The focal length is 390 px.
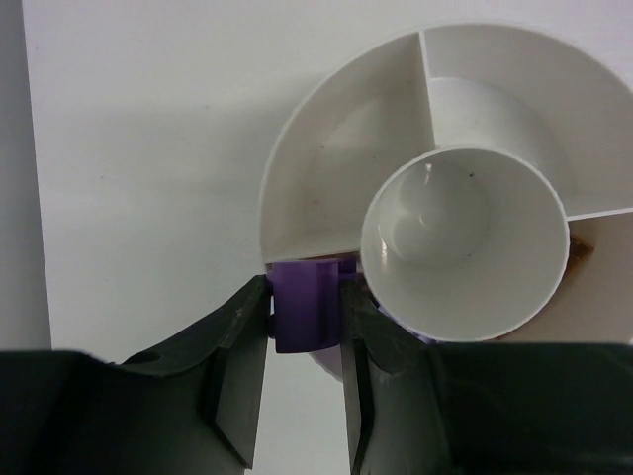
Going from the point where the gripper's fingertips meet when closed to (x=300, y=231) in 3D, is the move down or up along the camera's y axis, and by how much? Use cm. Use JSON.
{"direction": "up", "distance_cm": 2.3}

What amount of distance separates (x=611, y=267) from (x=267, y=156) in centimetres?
18.5

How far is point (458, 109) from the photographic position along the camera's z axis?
19.6 cm

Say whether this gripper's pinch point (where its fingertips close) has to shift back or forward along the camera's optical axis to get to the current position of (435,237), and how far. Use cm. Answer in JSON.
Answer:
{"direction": "forward", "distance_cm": 5.6}

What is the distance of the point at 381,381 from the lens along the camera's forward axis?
0.067 m

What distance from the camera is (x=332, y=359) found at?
13.5 cm

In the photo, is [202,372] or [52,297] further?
[52,297]

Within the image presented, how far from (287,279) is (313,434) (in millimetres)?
178

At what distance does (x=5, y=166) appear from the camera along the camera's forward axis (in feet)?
0.932

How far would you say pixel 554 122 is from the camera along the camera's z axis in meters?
0.170

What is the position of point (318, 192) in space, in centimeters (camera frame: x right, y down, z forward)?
(0.0, -2.9, 22.2)

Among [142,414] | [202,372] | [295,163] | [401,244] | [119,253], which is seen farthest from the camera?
[119,253]

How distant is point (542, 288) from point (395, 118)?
0.123 m

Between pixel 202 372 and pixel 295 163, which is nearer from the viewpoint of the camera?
pixel 202 372

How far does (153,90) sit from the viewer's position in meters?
0.248

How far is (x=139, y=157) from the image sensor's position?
0.256 meters

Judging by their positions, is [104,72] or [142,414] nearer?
[142,414]

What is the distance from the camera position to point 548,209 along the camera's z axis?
11.9 centimetres

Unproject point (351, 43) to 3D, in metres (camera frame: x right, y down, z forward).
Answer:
(0.019, -0.116, 0.223)

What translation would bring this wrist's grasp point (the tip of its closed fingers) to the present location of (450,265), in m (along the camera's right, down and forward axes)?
(0.075, -0.004, 0.054)

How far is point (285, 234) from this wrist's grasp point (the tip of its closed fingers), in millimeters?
42

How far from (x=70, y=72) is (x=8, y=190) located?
10.5 centimetres

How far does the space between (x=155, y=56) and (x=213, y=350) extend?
23.0 centimetres

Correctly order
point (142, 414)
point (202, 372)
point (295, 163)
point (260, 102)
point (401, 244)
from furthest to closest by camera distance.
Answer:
1. point (260, 102)
2. point (401, 244)
3. point (295, 163)
4. point (202, 372)
5. point (142, 414)

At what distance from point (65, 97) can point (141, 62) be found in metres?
0.062

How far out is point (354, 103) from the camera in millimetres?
188

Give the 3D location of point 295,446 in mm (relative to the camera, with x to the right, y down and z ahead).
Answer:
(-17, 141, 266)
